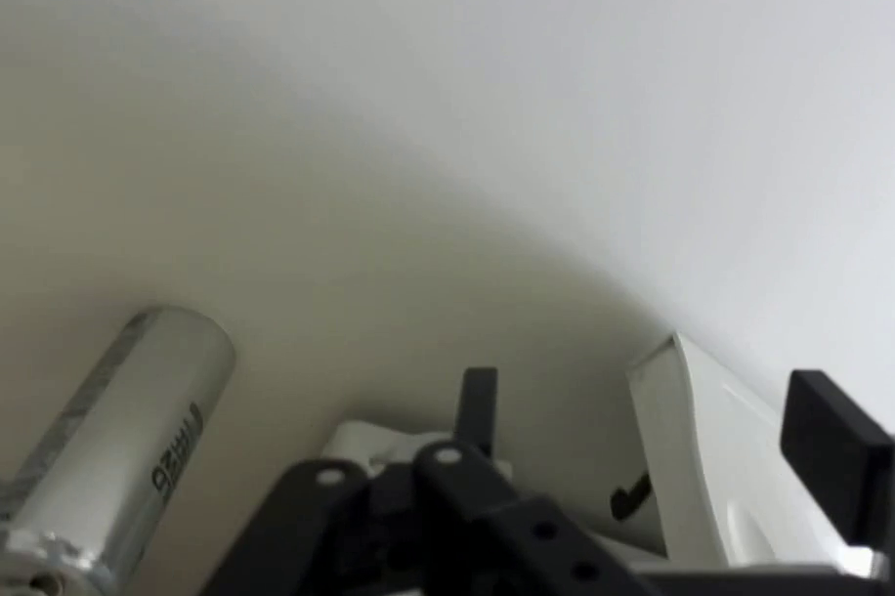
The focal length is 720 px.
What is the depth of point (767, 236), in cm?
33.3
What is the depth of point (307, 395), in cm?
39.7
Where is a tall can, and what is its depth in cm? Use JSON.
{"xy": [55, 551], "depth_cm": 25.1}
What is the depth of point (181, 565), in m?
0.48
